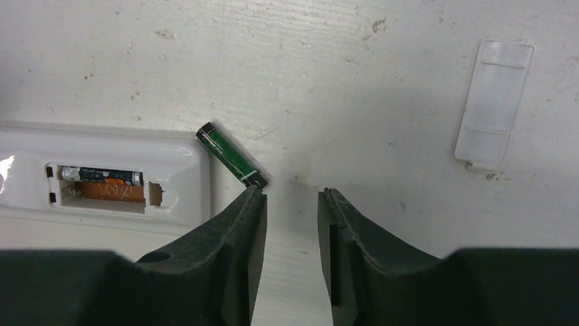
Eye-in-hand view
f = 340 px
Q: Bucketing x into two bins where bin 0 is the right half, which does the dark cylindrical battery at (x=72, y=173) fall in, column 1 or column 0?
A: column 1
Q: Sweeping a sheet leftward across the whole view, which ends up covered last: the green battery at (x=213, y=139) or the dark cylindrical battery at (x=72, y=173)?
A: the dark cylindrical battery
